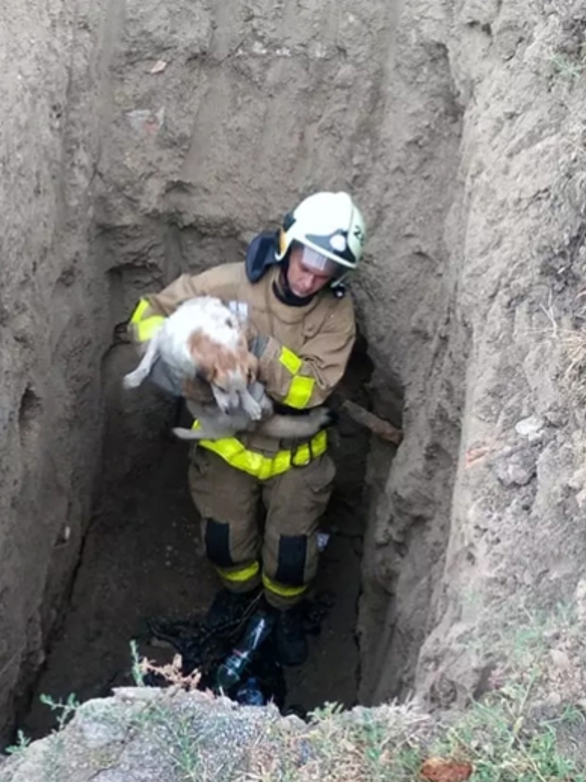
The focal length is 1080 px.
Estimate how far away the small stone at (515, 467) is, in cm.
321.3
